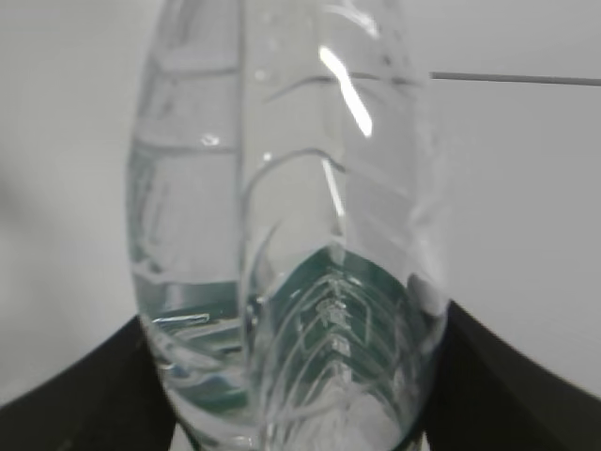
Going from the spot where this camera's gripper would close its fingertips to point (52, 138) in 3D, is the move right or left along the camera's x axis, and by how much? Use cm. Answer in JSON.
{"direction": "left", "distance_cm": 12.3}

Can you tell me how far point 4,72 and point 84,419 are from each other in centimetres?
18.8

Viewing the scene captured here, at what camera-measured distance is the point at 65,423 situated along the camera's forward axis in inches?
2.52

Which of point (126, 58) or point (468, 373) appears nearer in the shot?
point (468, 373)

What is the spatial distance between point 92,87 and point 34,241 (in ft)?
0.29

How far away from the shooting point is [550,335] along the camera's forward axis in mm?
332

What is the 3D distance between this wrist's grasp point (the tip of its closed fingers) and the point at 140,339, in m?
0.04

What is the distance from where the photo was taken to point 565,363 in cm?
32.8

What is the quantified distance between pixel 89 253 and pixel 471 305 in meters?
0.26

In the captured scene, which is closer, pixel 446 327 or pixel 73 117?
pixel 446 327

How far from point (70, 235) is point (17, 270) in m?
0.04

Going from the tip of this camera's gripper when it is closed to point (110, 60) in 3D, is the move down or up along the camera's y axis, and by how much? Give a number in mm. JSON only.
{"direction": "up", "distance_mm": 110}

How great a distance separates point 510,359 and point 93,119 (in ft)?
0.80

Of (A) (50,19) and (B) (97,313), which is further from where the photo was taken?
(B) (97,313)

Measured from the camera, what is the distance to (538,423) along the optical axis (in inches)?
2.44

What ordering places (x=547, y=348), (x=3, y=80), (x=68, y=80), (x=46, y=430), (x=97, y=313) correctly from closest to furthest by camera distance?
1. (x=46, y=430)
2. (x=3, y=80)
3. (x=68, y=80)
4. (x=97, y=313)
5. (x=547, y=348)

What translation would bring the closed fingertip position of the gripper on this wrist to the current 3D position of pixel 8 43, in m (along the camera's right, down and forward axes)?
(-0.126, -0.097, 0.079)

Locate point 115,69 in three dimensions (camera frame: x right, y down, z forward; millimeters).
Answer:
(-109, -81, 272)

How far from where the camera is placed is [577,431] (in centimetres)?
6.0

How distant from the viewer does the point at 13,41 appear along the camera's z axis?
0.20 m

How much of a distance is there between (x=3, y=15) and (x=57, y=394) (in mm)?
189

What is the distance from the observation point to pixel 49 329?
23.8 centimetres

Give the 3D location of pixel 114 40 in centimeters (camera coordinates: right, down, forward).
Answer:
(-10.9, -9.7, 26.8)

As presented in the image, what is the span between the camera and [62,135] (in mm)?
237

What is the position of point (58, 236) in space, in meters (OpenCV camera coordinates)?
(-0.126, 0.014, 0.240)

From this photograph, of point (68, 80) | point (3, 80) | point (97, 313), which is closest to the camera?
point (3, 80)

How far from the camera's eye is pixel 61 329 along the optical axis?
0.809 feet
